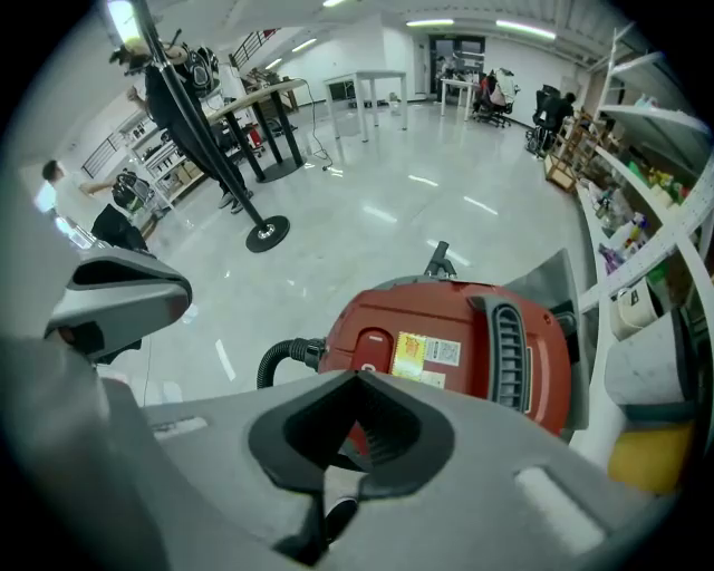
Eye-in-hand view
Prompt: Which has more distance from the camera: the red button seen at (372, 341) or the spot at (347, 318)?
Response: The spot at (347, 318).

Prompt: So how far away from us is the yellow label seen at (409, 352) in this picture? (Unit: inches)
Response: 5.4 in.

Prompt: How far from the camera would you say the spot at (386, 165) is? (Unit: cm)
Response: 114.6 cm.

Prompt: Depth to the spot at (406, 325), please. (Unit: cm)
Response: 15.1 cm.

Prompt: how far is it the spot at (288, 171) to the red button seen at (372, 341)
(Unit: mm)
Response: 1783 mm.

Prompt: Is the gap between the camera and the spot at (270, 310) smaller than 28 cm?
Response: Nope.

